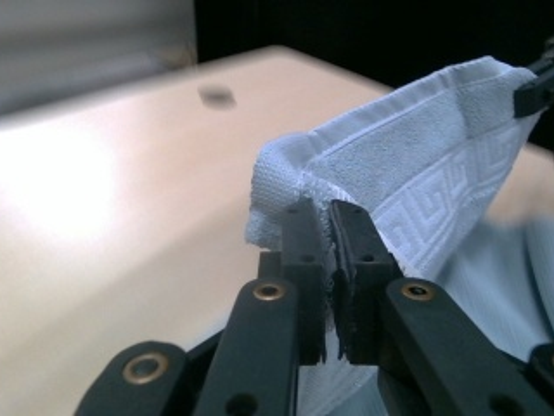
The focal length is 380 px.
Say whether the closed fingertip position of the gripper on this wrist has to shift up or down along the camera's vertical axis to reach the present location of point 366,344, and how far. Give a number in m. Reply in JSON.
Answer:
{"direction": "down", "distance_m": 0.022}

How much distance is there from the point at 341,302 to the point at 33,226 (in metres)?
0.33

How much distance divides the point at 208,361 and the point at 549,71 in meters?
0.32

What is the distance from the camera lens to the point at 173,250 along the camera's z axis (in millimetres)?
329

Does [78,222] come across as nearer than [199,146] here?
Yes

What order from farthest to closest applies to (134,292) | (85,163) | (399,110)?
(85,163) → (134,292) → (399,110)

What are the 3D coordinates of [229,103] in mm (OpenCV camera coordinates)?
(-71, -156, 562)

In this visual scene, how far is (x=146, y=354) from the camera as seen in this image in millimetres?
60

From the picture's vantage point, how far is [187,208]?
37.2 cm

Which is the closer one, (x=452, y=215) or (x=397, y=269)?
(x=397, y=269)

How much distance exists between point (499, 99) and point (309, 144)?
0.17 m

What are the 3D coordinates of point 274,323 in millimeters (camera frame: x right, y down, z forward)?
(0, 19, 64)

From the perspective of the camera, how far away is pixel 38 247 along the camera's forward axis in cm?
31.2

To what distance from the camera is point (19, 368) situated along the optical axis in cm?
23.6

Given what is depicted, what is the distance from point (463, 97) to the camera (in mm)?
223

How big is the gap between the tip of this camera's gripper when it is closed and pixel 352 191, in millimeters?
60

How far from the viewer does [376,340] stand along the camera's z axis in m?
0.08

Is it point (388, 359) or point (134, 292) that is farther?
point (134, 292)

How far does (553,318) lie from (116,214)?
40.6 cm

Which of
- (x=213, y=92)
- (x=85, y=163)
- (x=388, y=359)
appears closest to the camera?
(x=388, y=359)

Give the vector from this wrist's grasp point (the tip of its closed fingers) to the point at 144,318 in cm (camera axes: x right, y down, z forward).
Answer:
(-10.9, 7.2, 16.2)

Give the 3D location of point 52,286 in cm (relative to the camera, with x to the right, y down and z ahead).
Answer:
(-16.8, 5.9, 28.5)

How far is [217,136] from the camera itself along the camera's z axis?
0.48 metres

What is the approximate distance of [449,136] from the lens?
215mm

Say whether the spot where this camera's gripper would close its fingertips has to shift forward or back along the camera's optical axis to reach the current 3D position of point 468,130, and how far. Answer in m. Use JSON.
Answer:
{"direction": "forward", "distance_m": 0.116}

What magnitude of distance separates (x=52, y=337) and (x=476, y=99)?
0.32 m

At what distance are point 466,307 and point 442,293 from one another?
0.970ft
